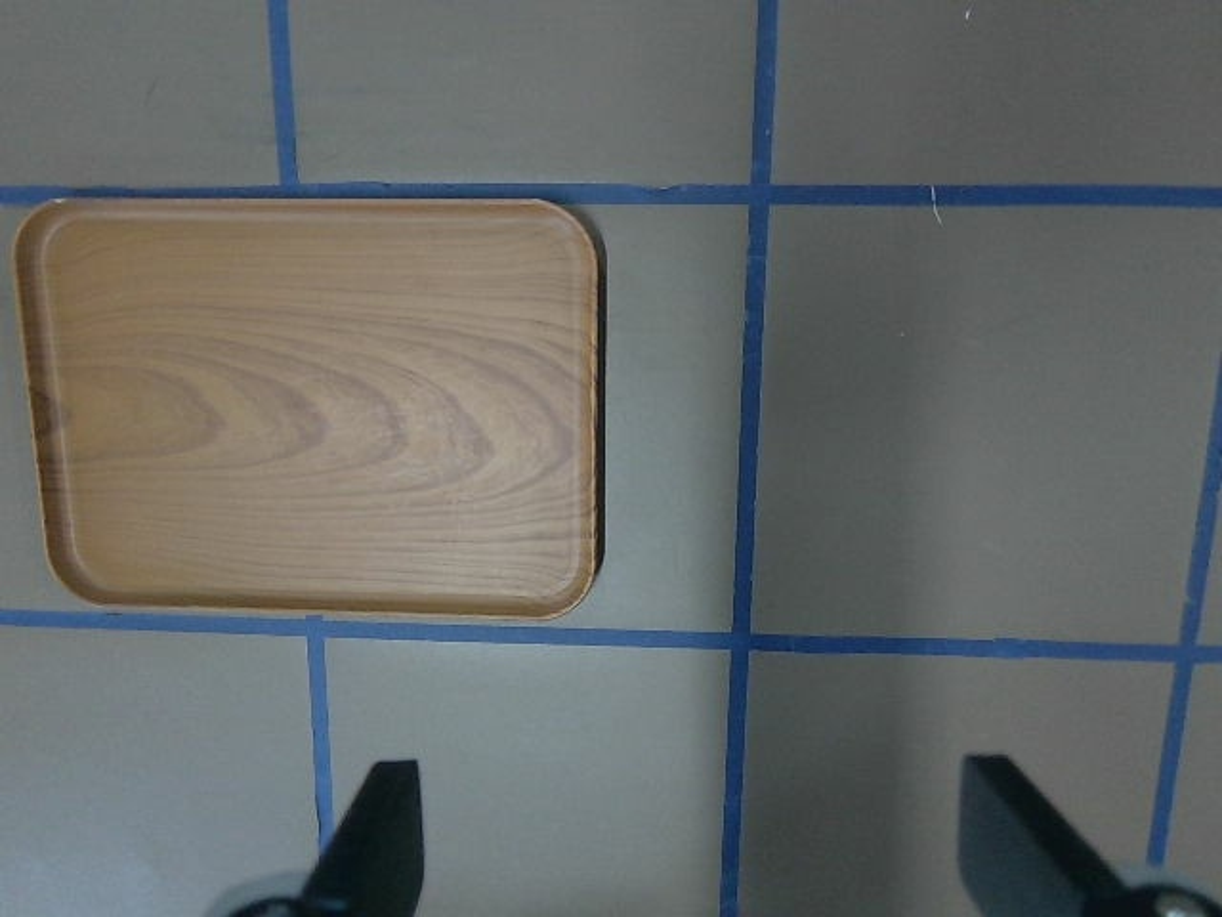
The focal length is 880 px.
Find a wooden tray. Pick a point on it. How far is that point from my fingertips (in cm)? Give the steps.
Where the fingertips would meet: at (684, 778), depth ≈ 16.0 cm
Wooden tray: at (302, 402), depth ≈ 47.9 cm
Forward = object depth - fingertip depth = 47.9 - 16.0 = 31.9 cm
Right of the fingertips ≈ -18.4 cm
Down from the fingertips ≈ -8.8 cm
Distance = sqrt(forward^2 + right^2 + down^2) = sqrt(31.9^2 + (-18.4)^2 + (-8.8)^2) = 37.9 cm
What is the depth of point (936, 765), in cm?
50.2
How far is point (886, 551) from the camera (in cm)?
47.9
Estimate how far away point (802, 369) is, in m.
0.462
